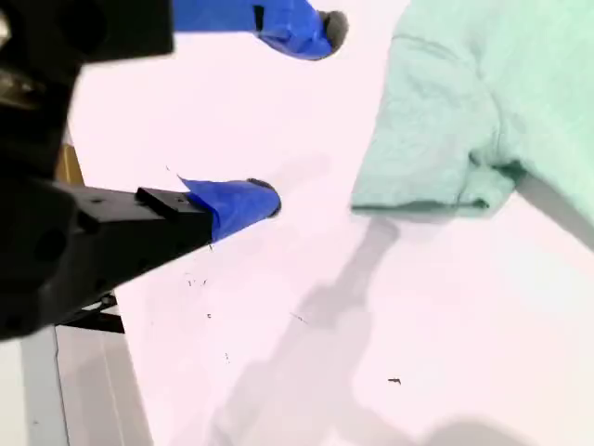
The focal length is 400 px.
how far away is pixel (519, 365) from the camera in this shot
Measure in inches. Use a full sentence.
Looking through the camera, pixel (519, 365) is about 4.9 inches away.
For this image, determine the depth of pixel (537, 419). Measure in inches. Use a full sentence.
Pixel (537, 419) lies at roughly 4.6 inches from the camera.
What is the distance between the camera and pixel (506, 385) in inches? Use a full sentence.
From where the picture was taken, pixel (506, 385) is about 4.9 inches away.
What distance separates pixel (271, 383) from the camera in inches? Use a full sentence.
Looking through the camera, pixel (271, 383) is about 7.2 inches away.
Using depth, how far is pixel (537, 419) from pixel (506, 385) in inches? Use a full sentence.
Between pixel (537, 419) and pixel (506, 385), the distance is 0.5 inches.
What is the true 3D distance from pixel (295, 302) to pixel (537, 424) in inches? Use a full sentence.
A straight line from pixel (295, 302) to pixel (537, 424) would be 4.1 inches long.
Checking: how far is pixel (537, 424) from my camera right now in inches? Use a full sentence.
Measured from the camera, pixel (537, 424) is 4.6 inches away.
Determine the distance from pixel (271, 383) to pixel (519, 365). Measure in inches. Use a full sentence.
Going straight from pixel (271, 383) to pixel (519, 365) covers 4.2 inches.
